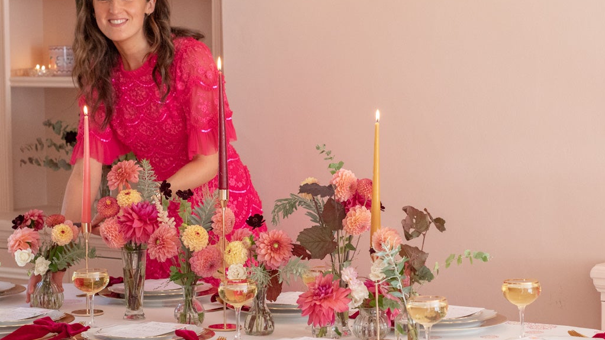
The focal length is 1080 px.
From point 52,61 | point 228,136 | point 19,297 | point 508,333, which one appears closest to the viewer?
point 508,333

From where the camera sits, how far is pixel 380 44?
11.3 feet

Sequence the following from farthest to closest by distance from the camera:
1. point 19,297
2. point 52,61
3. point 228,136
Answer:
point 52,61 → point 228,136 → point 19,297

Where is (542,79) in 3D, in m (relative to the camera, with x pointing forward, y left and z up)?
(3.16, -0.71, 0.27)

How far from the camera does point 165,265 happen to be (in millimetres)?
3215

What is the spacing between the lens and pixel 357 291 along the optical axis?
209cm

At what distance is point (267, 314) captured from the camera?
2.34 metres

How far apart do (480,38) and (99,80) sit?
1.16 meters

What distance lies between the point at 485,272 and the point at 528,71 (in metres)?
0.64

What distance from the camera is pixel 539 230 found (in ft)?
10.5

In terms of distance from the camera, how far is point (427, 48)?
336 cm

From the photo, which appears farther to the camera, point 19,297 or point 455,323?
point 19,297

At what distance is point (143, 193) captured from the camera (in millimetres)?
2507

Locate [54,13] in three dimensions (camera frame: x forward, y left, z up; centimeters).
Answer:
(471, 105, 67)

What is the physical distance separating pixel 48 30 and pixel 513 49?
7.54 feet

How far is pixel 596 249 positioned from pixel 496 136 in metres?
0.45

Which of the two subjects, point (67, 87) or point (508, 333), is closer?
point (508, 333)

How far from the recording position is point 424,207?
3371 mm

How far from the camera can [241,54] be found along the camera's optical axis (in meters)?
3.76

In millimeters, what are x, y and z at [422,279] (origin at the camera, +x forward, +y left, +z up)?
(2124, -239, -218)

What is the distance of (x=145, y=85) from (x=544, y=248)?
1293 mm

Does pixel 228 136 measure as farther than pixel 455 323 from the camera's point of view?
Yes

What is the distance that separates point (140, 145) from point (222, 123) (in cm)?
131
